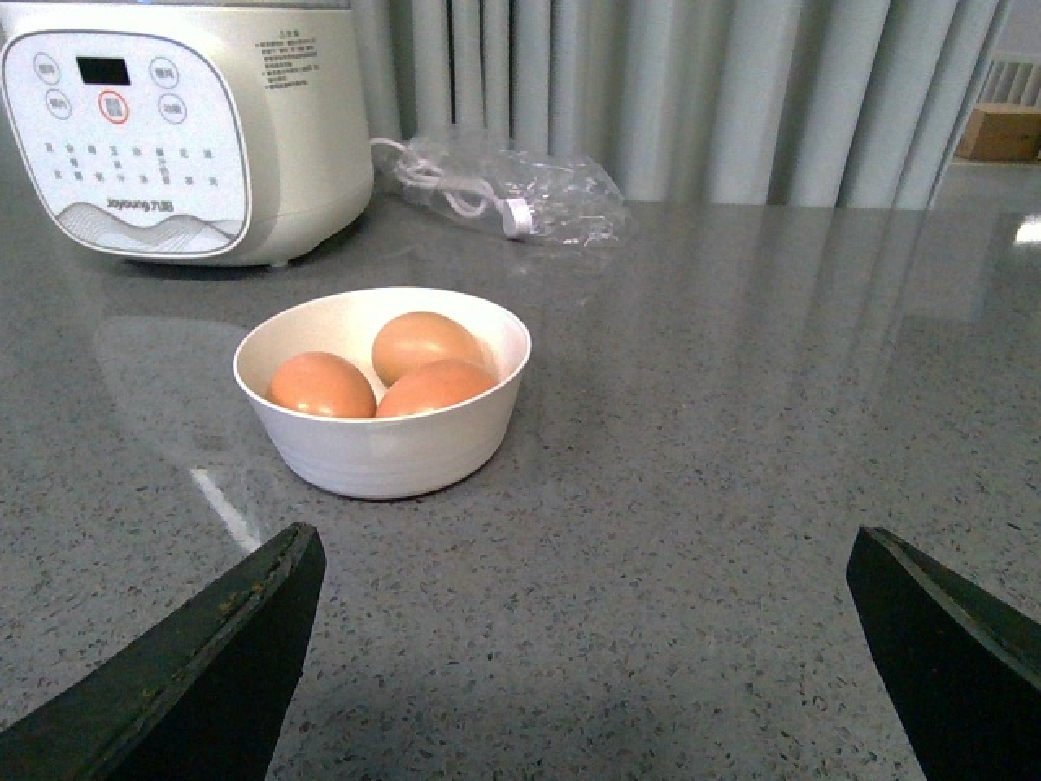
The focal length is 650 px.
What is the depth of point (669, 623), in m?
0.21
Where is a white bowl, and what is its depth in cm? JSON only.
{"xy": [417, 454], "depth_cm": 23.3}
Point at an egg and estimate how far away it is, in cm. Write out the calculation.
Position in the image: (316, 383)
Opposite edges: (272, 378), (372, 389)
Span in the image = sqrt((372 - 272)**2 + (389 - 378)**2) = 101 px
Physical span ~ 3.9 cm
Distance from the camera = focal length * physical span / span in the image = 650 * 3.9 / 101 = 25.1 cm
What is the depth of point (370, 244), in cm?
51.4
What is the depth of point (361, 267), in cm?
47.2
